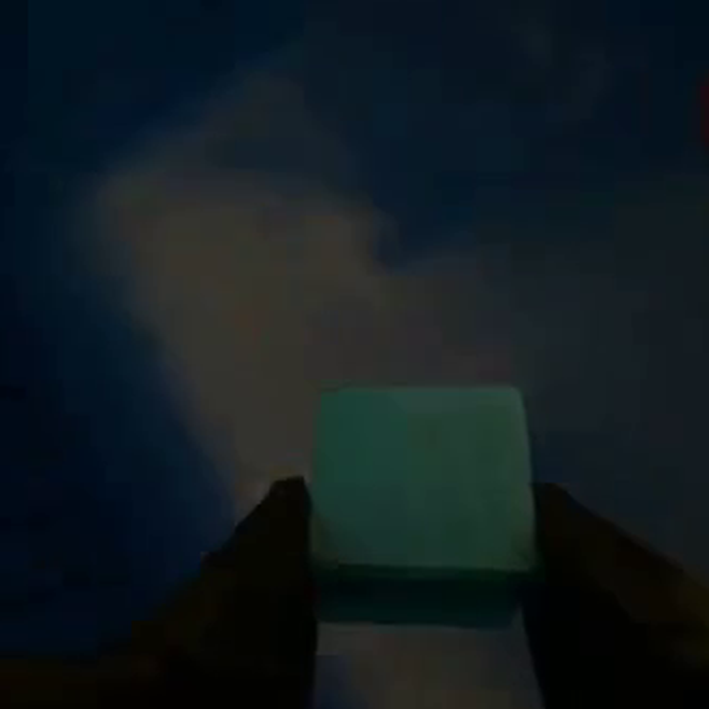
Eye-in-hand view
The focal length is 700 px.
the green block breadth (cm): 3
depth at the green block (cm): 9
